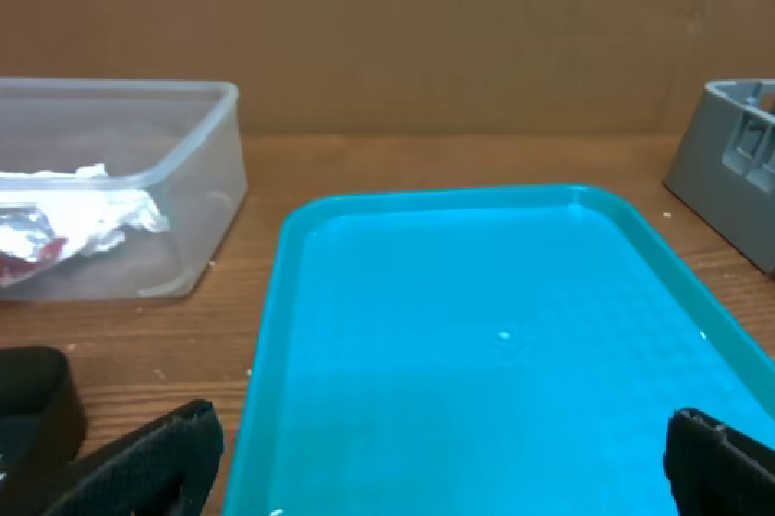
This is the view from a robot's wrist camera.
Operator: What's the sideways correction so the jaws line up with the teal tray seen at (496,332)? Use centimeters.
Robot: Right: 3.4 cm.
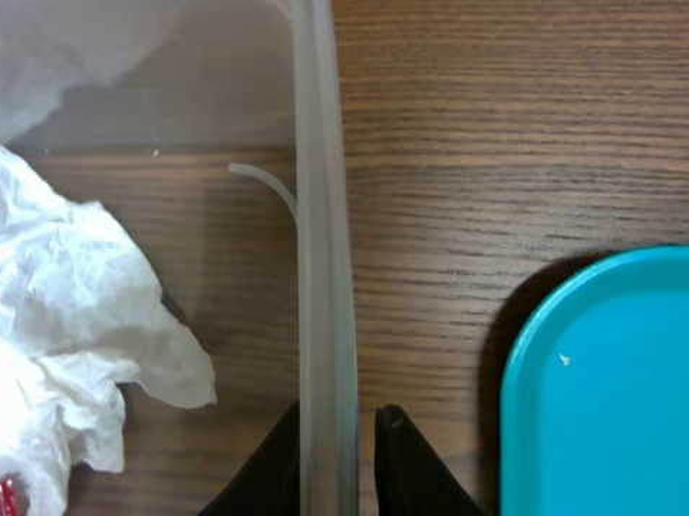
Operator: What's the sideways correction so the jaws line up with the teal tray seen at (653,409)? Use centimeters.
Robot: Right: 10.0 cm.
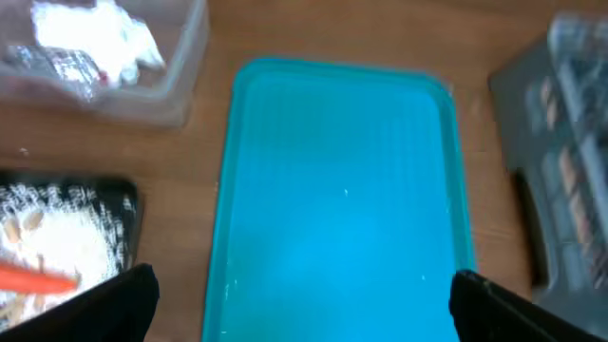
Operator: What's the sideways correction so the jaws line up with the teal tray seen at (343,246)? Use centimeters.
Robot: Right: 4.5 cm.
